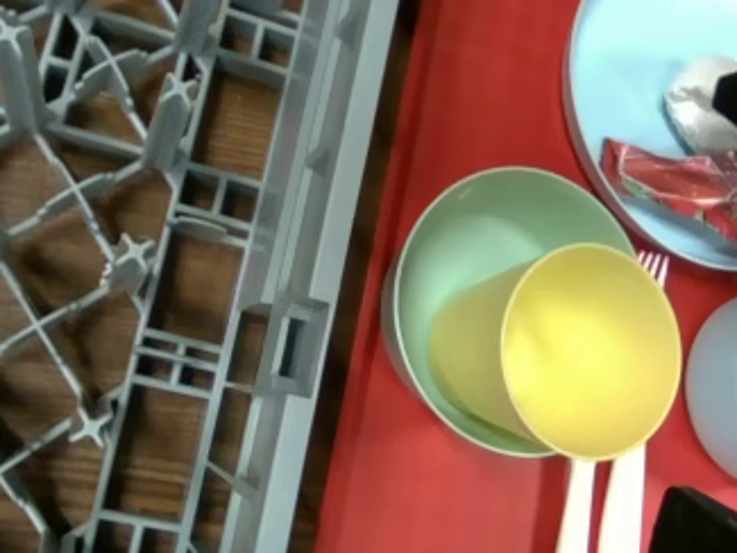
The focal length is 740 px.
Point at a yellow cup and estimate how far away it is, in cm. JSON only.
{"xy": [554, 338], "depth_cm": 32.1}
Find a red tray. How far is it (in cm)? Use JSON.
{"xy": [443, 511], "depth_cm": 33.3}
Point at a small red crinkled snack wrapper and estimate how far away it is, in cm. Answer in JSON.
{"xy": [731, 191], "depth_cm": 36.5}
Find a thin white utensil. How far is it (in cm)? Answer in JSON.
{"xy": [620, 538], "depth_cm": 34.6}
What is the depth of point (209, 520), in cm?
29.4
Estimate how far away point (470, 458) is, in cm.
33.9
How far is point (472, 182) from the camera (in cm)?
30.6
